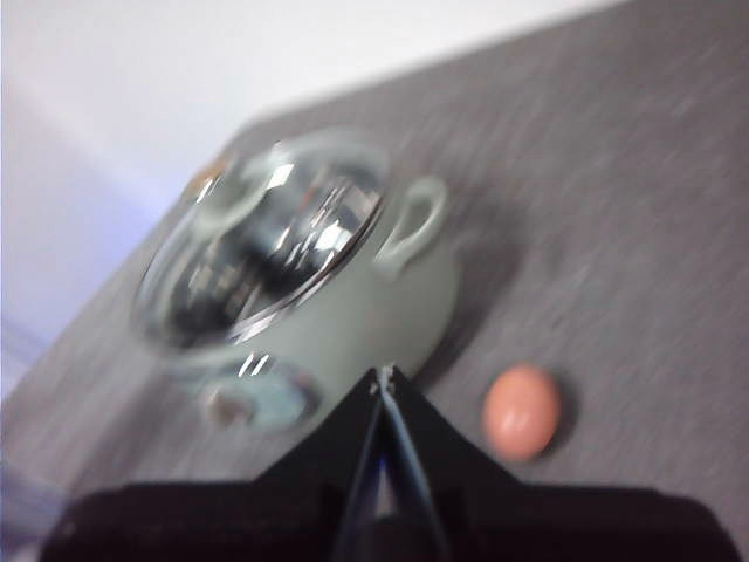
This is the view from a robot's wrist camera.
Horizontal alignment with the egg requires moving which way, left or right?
To line up with the egg, the gripper must shift right.

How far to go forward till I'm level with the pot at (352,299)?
Moving straight along its axis, the tool tip reaches the level of the pot after 7.6 in.

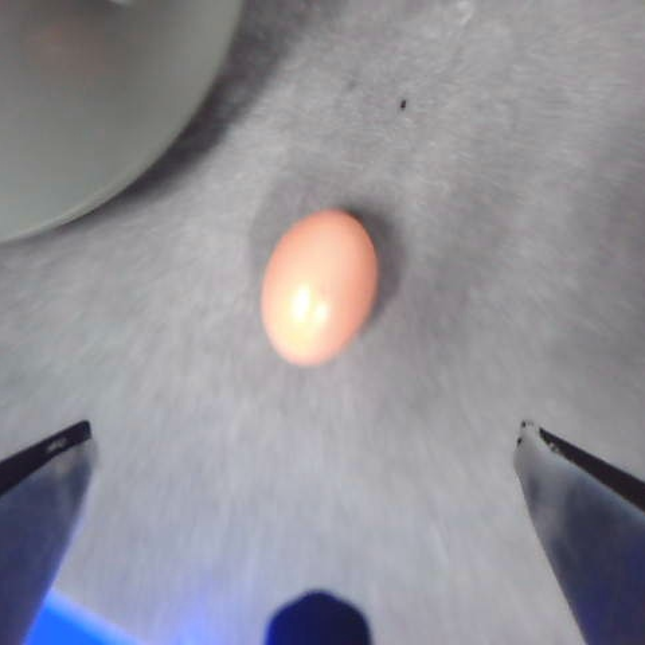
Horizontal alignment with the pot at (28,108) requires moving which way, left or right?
To line up with the pot, the gripper must shift left.

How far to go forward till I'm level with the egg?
Moving straight along its axis, the tool tip reaches the level of the egg after 3.8 in.

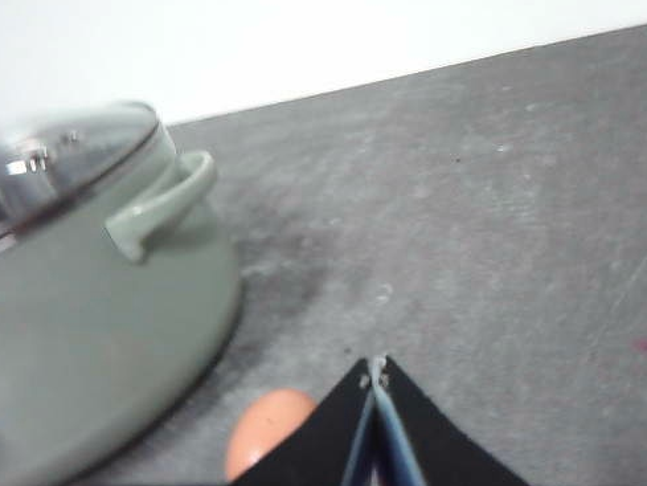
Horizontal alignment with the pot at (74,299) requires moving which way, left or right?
To line up with the pot, the gripper must shift left.

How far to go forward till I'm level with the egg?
Moving straight along its axis, the tool tip reaches the level of the egg after 4.0 in.

